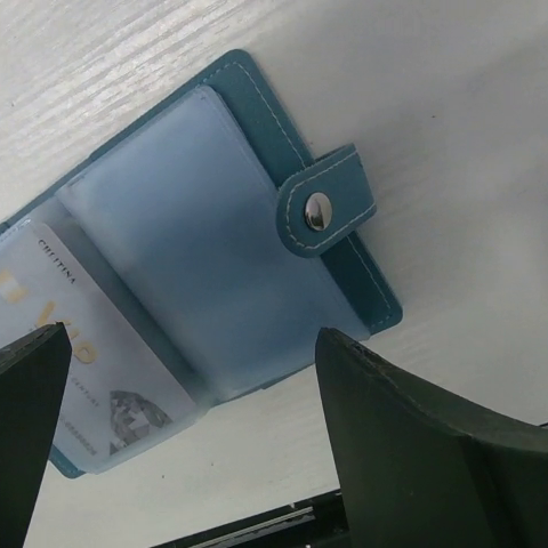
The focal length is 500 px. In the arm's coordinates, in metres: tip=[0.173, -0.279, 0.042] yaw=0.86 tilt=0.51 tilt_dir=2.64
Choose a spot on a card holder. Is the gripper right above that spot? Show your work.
Card holder: pixel (172, 217)
Going straight down, the gripper lands at: (201, 309)
Gap right in the image: about -0.009 m
Gap up in the image: about 0.030 m
Image right, in the arm's axes = (cos(yaw), sin(yaw)) = (cos(0.86), sin(0.86)) = (0.652, 0.758)
Image up, in the arm's axes = (-sin(yaw), cos(yaw)) = (-0.758, 0.652)
Move = gap right * image right + gap up * image up = -0.009 * (0.652, 0.758) + 0.030 * (-0.758, 0.652) = (-0.029, 0.013) m
Goal = tip + move = (0.173, -0.279) + (-0.029, 0.013) = (0.144, -0.266) m
Length of the move = sqrt((-0.029)^2 + 0.013^2) = 0.032 m
Lined up (within 0.02 m)? 0.032 >= 0.02, so no
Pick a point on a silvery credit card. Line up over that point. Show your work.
Silvery credit card: pixel (25, 288)
Going straight down, the gripper lands at: (201, 309)
Gap right in the image: about -0.061 m
Gap up in the image: about 0.004 m
Image right, in the arm's axes = (cos(yaw), sin(yaw)) = (cos(0.86), sin(0.86)) = (0.652, 0.758)
Image up, in the arm's axes = (-sin(yaw), cos(yaw)) = (-0.758, 0.652)
Move = gap right * image right + gap up * image up = -0.061 * (0.652, 0.758) + 0.004 * (-0.758, 0.652) = (-0.043, -0.044) m
Goal = tip + move = (0.173, -0.279) + (-0.043, -0.044) = (0.130, -0.323) m
Length of the move = sqrt((-0.043)^2 + (-0.044)^2) = 0.062 m
Lined up to begin with (within 0.02 m)? 0.062 >= 0.02, so no
